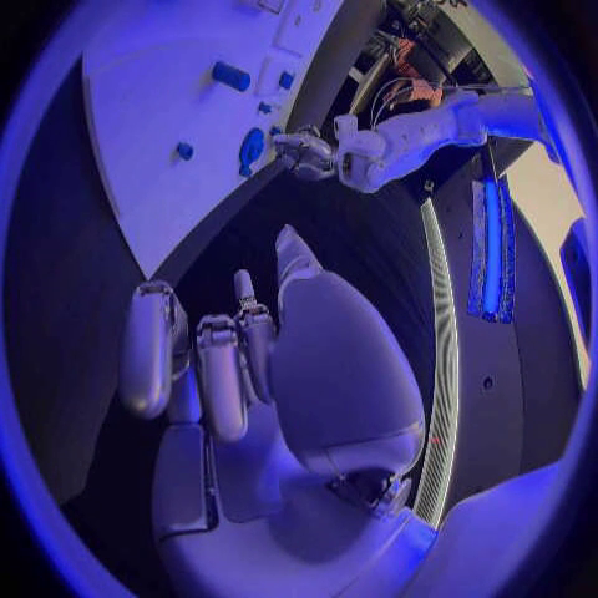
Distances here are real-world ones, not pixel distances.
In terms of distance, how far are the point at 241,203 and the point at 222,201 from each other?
0.354 ft

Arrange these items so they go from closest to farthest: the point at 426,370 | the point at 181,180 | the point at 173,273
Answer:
1. the point at 181,180
2. the point at 173,273
3. the point at 426,370

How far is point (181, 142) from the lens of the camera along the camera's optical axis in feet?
0.39

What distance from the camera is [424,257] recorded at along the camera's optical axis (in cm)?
166.6

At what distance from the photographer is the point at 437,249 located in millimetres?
1662

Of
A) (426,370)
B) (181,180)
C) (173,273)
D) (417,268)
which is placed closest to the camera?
(181,180)

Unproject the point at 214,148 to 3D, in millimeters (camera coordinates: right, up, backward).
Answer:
(-109, 165, -180)

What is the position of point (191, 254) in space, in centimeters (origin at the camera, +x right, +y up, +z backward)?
(-20.9, 7.3, -29.8)

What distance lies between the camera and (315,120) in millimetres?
491

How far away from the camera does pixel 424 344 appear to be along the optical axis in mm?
1167

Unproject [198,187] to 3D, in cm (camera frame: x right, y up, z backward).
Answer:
(-13.9, 13.0, -20.0)

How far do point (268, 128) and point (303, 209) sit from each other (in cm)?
80.8

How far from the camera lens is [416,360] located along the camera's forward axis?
3.516ft

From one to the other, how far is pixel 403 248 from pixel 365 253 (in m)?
0.65

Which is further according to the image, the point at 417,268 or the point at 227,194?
the point at 417,268

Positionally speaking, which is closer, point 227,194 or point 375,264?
point 227,194

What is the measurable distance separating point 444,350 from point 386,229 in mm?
1062

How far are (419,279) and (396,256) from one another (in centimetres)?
36.8

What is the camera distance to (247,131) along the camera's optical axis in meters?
0.22

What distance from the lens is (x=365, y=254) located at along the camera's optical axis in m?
1.17

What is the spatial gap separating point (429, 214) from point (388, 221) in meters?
1.38

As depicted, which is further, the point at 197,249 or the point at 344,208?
the point at 344,208

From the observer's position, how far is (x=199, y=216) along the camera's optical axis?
24.9 cm
